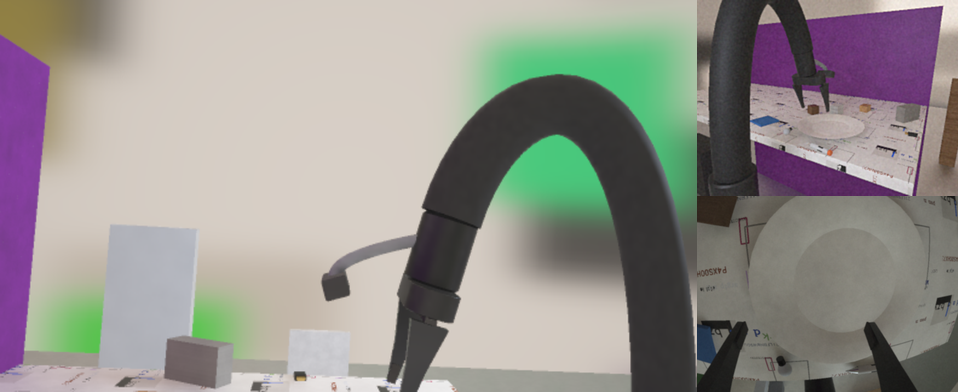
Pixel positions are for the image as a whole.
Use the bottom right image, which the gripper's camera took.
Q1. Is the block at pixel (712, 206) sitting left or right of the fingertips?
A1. left

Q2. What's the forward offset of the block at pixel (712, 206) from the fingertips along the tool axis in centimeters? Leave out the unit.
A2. 4.8

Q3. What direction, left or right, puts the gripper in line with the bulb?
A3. left

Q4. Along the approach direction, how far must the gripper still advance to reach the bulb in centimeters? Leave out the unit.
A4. 2.0

